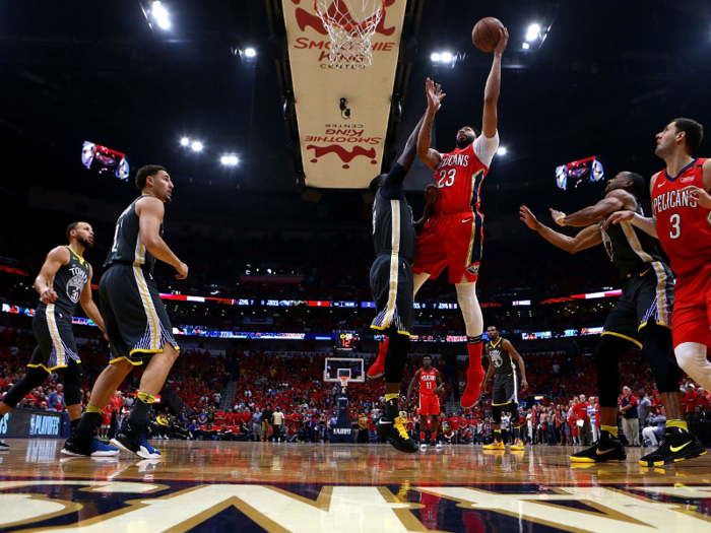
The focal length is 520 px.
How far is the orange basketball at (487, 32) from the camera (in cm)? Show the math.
Edges: (487, 17), (487, 52)
Actual size ≈ 28.3 cm
Apparent size = 52 − 17 = 35 px
Distance from the camera = focal length × actual size ÷ apparent size = 520 × 28.3 ÷ 35 = 420.5 cm
